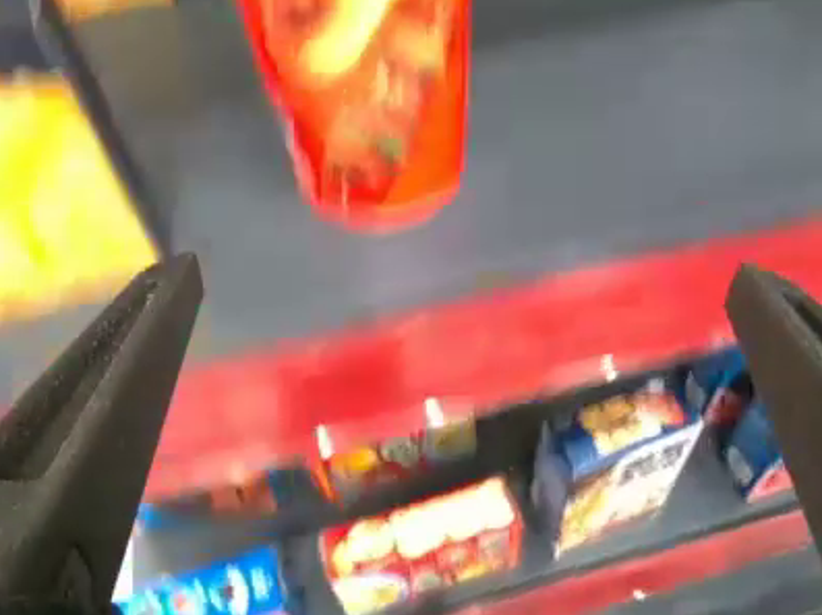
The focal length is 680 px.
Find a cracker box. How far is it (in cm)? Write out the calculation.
Position in the image: (444, 541)
Edges: (328, 578), (519, 516)
Size in pixels = √((519 - 328)² + (578 - 516)²) = 201 px
Real size ≈ 14.4 cm
Depth = focal length · real size / size in pixels = 680 · 14.4 / 201 = 48.7 cm
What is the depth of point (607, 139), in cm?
27.7
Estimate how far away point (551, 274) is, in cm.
24.0
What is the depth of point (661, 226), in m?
0.247
